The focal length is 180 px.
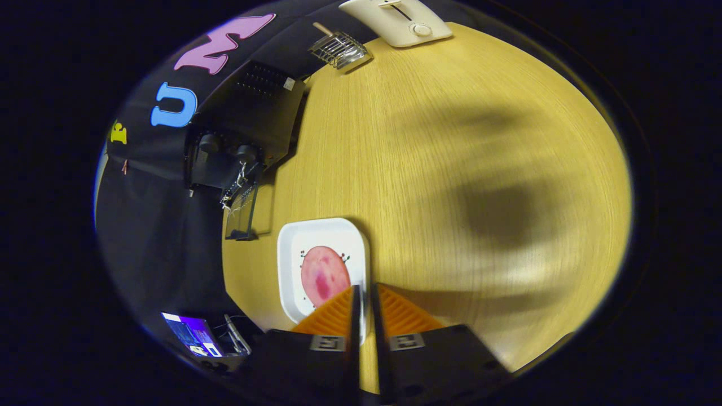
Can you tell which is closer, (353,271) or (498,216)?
(498,216)

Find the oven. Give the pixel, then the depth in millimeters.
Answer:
(249,124), 199 millimeters

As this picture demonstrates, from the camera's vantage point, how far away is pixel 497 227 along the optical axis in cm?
11.1

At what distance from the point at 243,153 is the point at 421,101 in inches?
10.00

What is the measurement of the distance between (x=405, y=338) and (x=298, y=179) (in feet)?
0.87

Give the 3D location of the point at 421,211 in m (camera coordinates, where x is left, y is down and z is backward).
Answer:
(-0.047, 0.001, -0.149)

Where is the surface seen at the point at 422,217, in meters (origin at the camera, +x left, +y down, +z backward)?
(-0.047, 0.007, -0.148)

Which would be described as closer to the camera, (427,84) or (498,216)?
(498,216)

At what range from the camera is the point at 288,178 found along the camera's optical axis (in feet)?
0.93

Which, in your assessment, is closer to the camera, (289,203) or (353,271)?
(353,271)

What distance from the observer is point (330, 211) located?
0.701 ft

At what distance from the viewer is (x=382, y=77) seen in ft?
0.62

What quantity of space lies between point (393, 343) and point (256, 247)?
38.3 cm

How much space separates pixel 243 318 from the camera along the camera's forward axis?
0.67 metres

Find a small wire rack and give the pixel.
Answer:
(338,49)

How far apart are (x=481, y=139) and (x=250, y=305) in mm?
626

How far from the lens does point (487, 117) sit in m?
0.12

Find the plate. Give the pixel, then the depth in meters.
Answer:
(290, 254), 0.233 meters

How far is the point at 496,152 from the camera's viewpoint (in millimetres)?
113

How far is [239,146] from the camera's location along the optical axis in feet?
0.71
